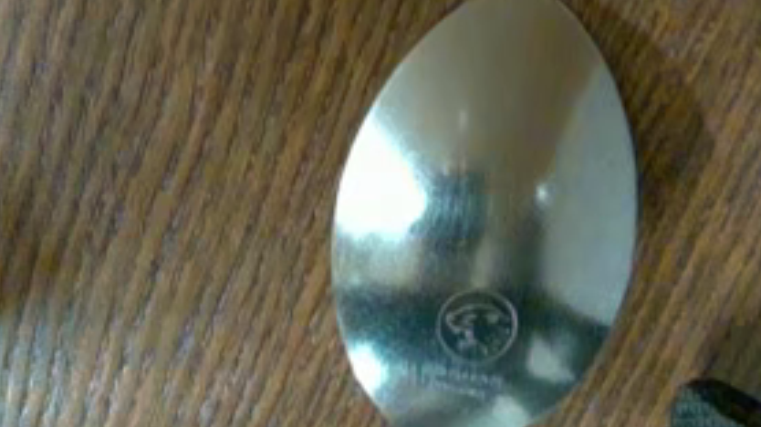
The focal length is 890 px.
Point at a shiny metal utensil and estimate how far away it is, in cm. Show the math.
Location: (488, 182)
Edge pixels: (334, 296), (619, 301)
Size in pixels = sqrt((619 - 334)^2 + (301 - 296)^2) = 285 px
True size: about 2.8 cm
Distance = focal length * true size / size in pixels = 890 * 2.8 / 285 = 8.7 cm
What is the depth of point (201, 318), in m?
0.101
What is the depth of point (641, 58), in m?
0.085
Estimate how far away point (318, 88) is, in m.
0.089
